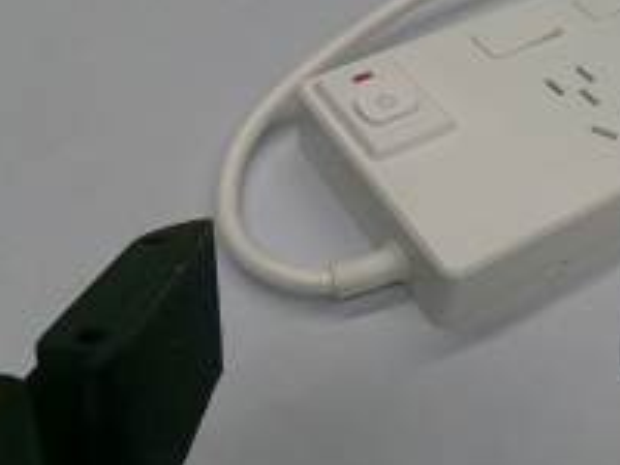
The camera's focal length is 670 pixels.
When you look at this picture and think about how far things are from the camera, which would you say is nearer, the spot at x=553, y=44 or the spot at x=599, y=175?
The spot at x=599, y=175
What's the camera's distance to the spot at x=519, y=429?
Roughly 16.6 centimetres
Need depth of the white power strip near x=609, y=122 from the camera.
Roughly 19.5 centimetres
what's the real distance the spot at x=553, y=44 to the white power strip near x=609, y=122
Roughly 3.8 centimetres
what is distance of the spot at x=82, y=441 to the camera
Roughly 7.4 centimetres
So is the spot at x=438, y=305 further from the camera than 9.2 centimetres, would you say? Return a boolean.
True
